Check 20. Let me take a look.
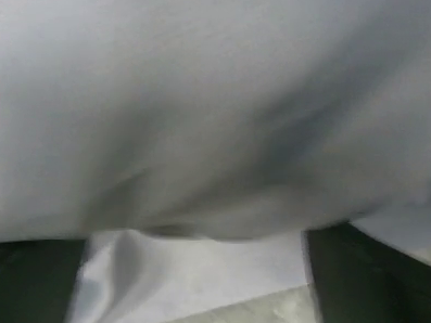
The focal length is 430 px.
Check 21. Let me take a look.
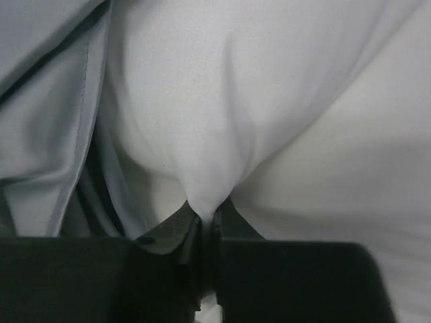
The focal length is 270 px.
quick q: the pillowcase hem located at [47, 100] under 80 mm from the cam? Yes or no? no
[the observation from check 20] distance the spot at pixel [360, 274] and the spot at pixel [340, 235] 18 mm
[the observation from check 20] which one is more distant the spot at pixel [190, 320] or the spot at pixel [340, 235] the spot at pixel [190, 320]
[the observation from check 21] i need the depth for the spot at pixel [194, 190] 133 mm
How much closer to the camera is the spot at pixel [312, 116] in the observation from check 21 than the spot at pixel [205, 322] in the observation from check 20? 96 mm
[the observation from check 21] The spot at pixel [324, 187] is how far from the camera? 146 mm
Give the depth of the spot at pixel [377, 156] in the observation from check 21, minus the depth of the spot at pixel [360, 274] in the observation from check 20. 42 mm
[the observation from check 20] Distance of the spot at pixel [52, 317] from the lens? 117 mm
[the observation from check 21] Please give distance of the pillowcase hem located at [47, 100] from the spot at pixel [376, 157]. 180 mm
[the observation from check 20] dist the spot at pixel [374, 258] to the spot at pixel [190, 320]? 168 mm
